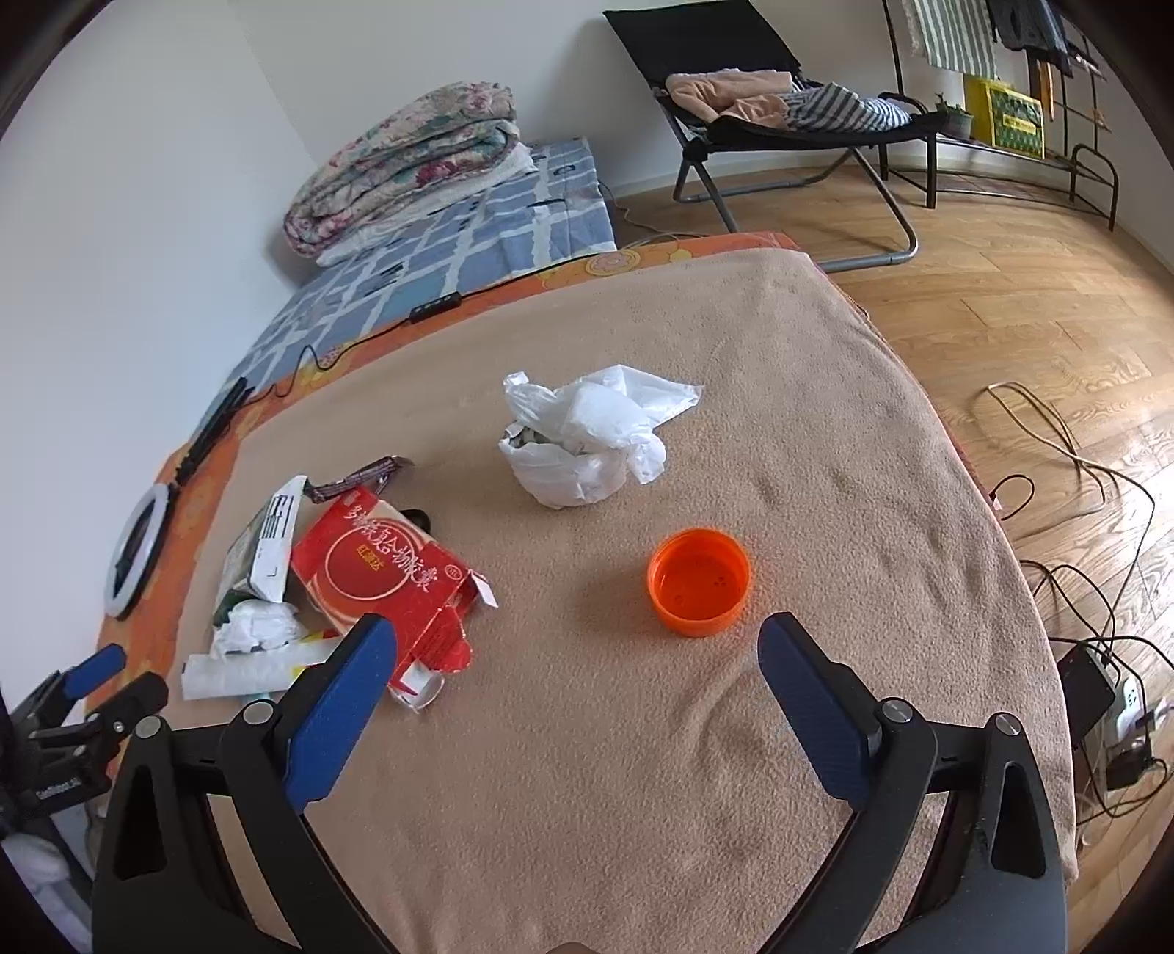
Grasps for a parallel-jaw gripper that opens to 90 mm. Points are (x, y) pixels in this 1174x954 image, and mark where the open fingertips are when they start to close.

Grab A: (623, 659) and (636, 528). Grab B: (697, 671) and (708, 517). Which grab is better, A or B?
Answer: B

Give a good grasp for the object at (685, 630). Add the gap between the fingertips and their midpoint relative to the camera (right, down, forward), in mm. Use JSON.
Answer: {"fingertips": [[627, 597], [770, 579]], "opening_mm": 69, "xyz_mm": [57, 48, 202]}

